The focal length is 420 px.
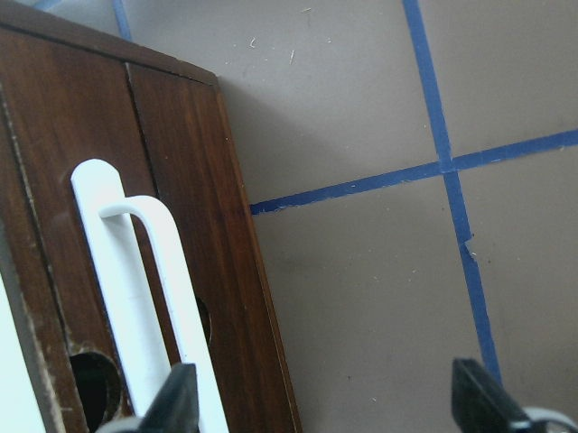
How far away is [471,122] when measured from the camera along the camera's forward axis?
283 millimetres

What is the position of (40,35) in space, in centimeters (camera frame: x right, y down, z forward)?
(-11.2, -8.2, 18.6)

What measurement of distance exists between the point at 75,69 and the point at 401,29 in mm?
210

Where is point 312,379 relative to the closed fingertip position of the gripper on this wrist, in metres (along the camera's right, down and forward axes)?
(0.006, 0.077, 0.189)

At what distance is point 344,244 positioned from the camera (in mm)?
325

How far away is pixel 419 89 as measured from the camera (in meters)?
0.291

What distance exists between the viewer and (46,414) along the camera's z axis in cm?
16.0

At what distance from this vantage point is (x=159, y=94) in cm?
25.9

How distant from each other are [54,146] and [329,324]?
0.237 meters

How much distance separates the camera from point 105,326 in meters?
0.189

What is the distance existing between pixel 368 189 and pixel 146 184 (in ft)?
0.524

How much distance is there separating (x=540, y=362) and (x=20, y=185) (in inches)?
12.79

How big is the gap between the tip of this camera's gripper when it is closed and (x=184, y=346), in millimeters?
67

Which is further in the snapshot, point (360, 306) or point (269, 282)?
point (269, 282)

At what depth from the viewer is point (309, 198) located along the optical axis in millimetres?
330

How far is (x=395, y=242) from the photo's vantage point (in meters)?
0.311

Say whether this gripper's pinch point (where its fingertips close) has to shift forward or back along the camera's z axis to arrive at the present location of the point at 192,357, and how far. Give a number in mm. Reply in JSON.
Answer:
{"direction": "forward", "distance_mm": 30}

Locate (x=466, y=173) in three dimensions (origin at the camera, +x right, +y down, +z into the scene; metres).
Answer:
(0.121, -0.031, 0.288)

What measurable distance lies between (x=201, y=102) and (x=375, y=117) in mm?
126

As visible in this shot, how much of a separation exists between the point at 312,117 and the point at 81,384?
231 mm

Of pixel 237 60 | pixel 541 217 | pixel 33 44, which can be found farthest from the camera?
pixel 237 60

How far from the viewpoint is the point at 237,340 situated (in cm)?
28.9

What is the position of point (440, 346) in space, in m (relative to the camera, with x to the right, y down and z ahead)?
(0.111, 0.095, 0.310)

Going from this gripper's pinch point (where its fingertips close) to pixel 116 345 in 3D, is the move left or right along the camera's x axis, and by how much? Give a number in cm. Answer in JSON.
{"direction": "left", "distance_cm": 9.2}

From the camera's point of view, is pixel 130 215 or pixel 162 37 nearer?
pixel 130 215

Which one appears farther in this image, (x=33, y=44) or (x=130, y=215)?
(x=130, y=215)

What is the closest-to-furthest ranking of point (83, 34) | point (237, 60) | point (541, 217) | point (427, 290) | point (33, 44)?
point (33, 44)
point (83, 34)
point (541, 217)
point (427, 290)
point (237, 60)
